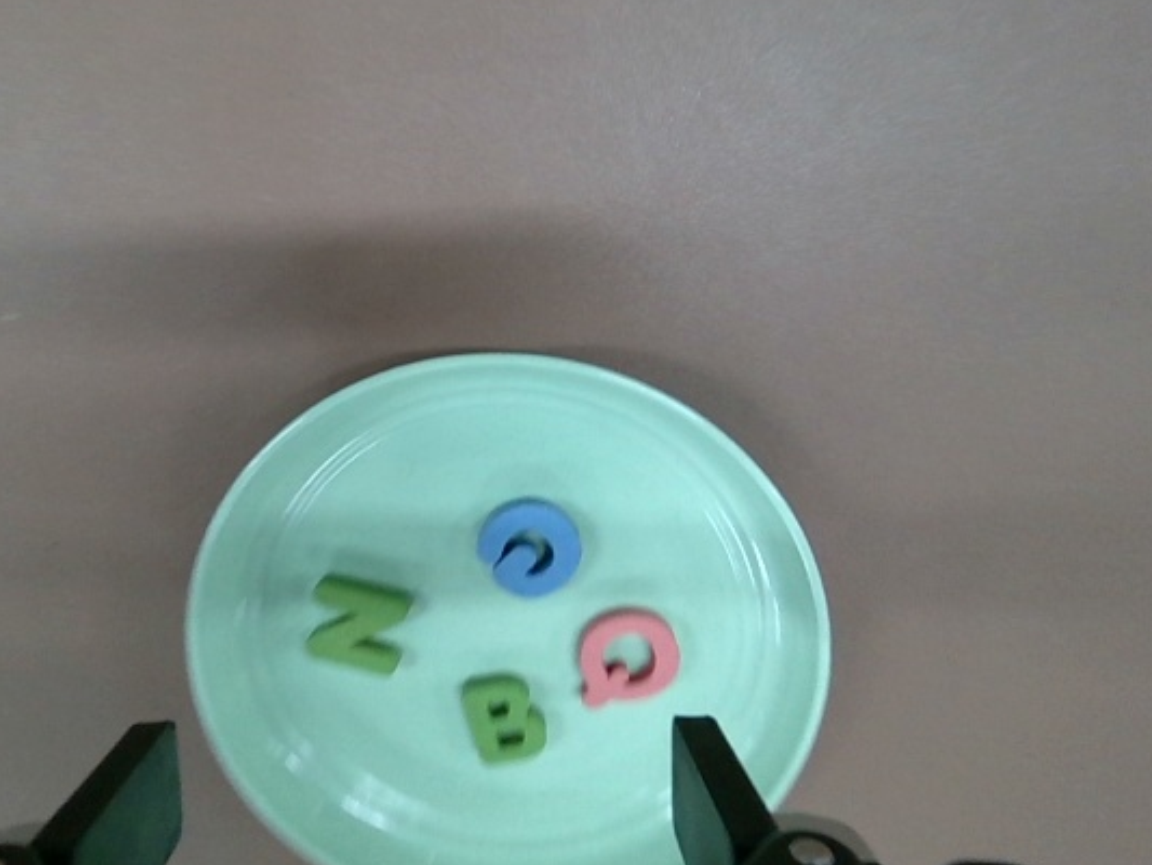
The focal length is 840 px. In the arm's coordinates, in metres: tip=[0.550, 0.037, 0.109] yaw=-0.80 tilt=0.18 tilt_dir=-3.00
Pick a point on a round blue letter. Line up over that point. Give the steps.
Round blue letter: pixel (528, 546)
Spot straight below the gripper: (476, 531)
Gap right in the picture: about 0.016 m
Gap up in the picture: about -0.006 m
Picture right, in the arm's axes = (cos(yaw), sin(yaw)) = (cos(-0.80), sin(-0.80)) = (0.697, -0.717)
Picture up, in the arm's axes = (-sin(yaw), cos(yaw)) = (0.717, 0.697)
Move = gap right * picture right + gap up * picture up = 0.016 * (0.697, -0.717) + (-0.006) * (0.717, 0.697) = (0.007, -0.016) m
Goal = tip + move = (0.550, 0.037) + (0.007, -0.016) = (0.557, 0.021) m
Distance to move = sqrt(0.007^2 + (-0.016)^2) = 0.017 m
Lined up already (within 0.02 m)? 0.017 < 0.02, so yes
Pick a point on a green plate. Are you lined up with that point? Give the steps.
Green plate: pixel (735, 554)
Spot straight below the gripper: (476, 531)
Gap right in the picture: about 0.081 m
Gap up in the picture: about -0.008 m
Picture right, in the arm's axes = (cos(yaw), sin(yaw)) = (cos(-0.80), sin(-0.80)) = (0.697, -0.717)
Picture up, in the arm's axes = (-sin(yaw), cos(yaw)) = (0.717, 0.697)
Move = gap right * picture right + gap up * picture up = 0.081 * (0.697, -0.717) + (-0.008) * (0.717, 0.697) = (0.051, -0.064) m
Goal = tip + move = (0.550, 0.037) + (0.051, -0.064) = (0.601, -0.027) m
Distance to move = sqrt(0.051^2 + (-0.064)^2) = 0.082 m
Lined up (within 0.02 m)? 0.082 >= 0.02, so no
